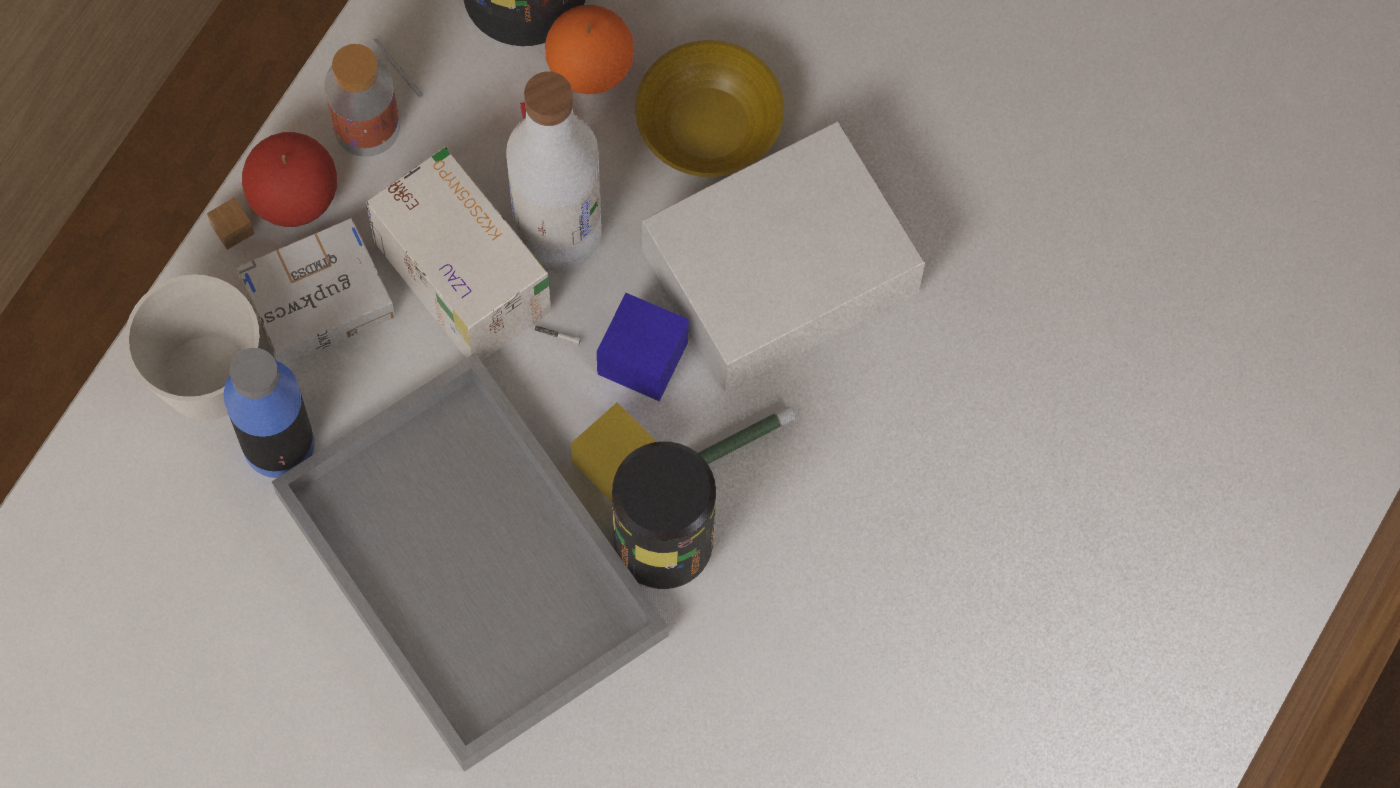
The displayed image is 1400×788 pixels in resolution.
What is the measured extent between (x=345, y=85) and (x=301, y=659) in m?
0.38

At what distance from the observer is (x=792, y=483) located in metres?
2.24

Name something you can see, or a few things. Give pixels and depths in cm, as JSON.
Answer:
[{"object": "box", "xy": [782, 255], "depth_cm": 223.3}, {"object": "block", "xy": [642, 346], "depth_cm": 222.2}]

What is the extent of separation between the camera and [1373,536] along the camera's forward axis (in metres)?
2.23

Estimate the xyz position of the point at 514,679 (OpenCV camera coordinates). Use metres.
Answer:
(-0.122, 0.188, 2.191)

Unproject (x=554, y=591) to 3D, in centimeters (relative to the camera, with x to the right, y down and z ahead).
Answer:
(-9.7, 13.1, 221.1)

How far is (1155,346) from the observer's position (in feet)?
7.47

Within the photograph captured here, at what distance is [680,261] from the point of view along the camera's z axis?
2231mm

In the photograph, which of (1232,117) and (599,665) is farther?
(1232,117)

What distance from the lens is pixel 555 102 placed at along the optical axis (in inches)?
81.80

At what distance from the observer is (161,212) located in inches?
116.17

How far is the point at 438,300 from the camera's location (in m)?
2.22

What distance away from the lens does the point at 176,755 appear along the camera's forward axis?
2.17m

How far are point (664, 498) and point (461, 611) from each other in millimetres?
184

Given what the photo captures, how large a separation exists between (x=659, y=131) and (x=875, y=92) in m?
0.16

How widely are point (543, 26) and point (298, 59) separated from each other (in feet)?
2.39
